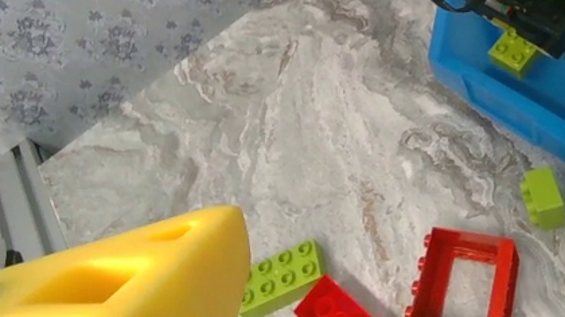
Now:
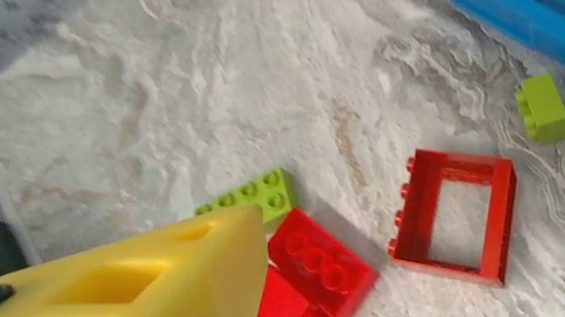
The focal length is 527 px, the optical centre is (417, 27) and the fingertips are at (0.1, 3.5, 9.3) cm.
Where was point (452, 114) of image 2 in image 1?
[465, 200]
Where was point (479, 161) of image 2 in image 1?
[487, 242]
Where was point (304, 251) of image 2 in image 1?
[331, 315]
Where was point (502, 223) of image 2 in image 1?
[505, 297]
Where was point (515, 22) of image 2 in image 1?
[521, 121]
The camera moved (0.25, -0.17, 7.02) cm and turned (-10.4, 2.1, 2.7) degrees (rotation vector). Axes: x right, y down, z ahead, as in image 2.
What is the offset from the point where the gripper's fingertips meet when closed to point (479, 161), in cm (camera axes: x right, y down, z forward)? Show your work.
Match in image 1: (487, 242)
Lens distortion: small
Corrected for the turn = (487, 242) rotated by (10.4, -2.1, -2.7) degrees = (471, 134)
Disparity in y = 134 - 161 = -27 px
Pixels from centre = 134 - 27 = 107 px
Depth = (focal length · move down - pixels from centre · move ahead) / disparity = (527 · (-0.17) - 107 · 7.02) / (-27) = (-89.59 - 751.14) / (-27) = -840.73 / (-27) = 31.1 cm
Right of the camera = (x - centre x) · depth / focal length = (479 - 417) · 31.1 / 527 = 3.7 cm
Down from the camera = (y - centre y) · depth / focal length = (161 - 27) · 31.1 / 527 = 7.9 cm
Offset = (right, down, depth) - fingertips = (3.7, 7.9, 31.1) - (0.1, 3.5, 9.3) = (3.6, 4.4, 21.8) cm
Between the fingers? no
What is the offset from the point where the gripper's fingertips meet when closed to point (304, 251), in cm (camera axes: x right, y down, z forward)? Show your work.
Match in image 1: (331, 315)
Lens distortion: small
Corrected for the turn = (331, 315) rotated by (10.4, -2.1, -2.7) degrees = (329, 206)
Disparity in y = 206 - 251 = -45 px
Pixels from centre = 206 - 27 = 179 px
Depth = (focal length · move down - pixels from centre · move ahead) / disparity = (527 · (-0.17) - 179 · 7.02) / (-45) = (-89.59 - 1256.58) / (-45) = -1346.17 / (-45) = 29.9 cm
Right of the camera ≈ -6.5 cm
Down from the camera ≈ 12.9 cm
Offset = (right, down, depth) - fingertips = (-6.5, 12.9, 29.9) - (0.1, 3.5, 9.3) = (-6.6, 9.4, 20.6) cm
Between the fingers? no
